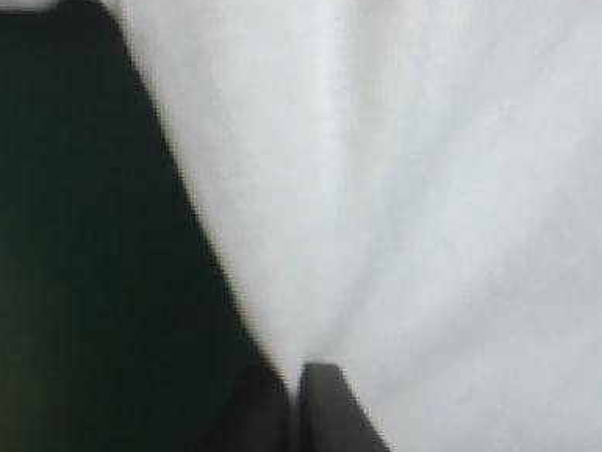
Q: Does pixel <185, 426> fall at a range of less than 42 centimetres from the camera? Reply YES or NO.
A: YES
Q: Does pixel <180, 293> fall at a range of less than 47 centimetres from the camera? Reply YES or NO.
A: YES
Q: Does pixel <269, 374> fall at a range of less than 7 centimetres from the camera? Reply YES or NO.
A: NO
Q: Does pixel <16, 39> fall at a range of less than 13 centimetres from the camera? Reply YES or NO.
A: NO
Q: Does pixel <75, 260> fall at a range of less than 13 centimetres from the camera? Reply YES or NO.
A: NO
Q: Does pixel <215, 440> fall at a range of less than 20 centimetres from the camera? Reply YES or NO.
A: YES
